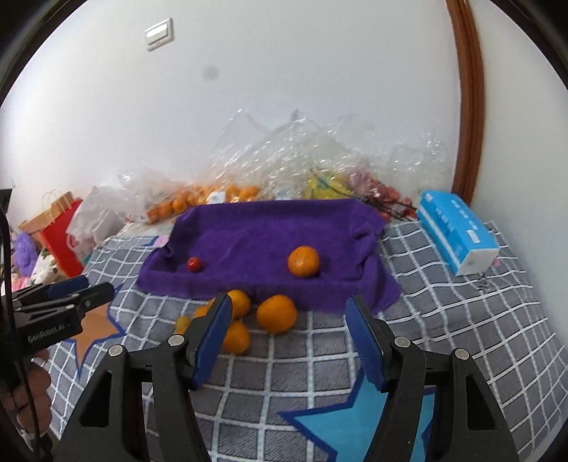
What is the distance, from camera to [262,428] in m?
0.142

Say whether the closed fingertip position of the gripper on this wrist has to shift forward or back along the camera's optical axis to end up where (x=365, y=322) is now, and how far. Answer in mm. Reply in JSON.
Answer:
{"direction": "back", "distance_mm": 43}

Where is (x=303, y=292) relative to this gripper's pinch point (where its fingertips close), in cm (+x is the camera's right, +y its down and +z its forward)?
(1.6, 2.1, 11.9)

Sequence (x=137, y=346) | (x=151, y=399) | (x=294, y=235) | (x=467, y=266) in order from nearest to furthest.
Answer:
(x=151, y=399) < (x=137, y=346) < (x=467, y=266) < (x=294, y=235)

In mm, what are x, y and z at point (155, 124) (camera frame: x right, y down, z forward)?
(-369, -325, 462)

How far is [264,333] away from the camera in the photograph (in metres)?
0.238

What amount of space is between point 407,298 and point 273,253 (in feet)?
0.689

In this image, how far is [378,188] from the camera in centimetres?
41.2

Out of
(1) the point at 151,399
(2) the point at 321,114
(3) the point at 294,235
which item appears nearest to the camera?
(1) the point at 151,399

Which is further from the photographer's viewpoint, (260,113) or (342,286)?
(260,113)

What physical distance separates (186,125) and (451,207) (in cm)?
61.7

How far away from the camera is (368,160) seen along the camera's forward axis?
434mm

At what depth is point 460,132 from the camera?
0.397 m

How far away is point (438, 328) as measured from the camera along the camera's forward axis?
7.69 inches

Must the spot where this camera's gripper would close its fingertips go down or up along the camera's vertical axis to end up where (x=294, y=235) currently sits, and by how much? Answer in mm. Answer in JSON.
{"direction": "up", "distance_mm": 47}

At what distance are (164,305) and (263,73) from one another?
0.507 m

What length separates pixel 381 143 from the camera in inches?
18.12

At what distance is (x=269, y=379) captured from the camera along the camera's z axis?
0.622 ft

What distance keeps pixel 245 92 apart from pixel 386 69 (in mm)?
338

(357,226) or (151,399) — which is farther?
(357,226)

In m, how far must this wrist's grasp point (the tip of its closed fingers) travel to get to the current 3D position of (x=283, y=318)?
0.101

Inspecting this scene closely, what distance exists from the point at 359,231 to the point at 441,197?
17.6 cm

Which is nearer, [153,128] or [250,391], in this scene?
[250,391]

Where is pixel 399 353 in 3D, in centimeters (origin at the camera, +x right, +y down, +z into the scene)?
(4.1, 4.1, 6.6)

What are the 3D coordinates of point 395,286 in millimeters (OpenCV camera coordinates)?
(137, 57, 252)

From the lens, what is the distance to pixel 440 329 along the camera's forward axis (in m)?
0.194

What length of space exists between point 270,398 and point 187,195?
51.6 cm
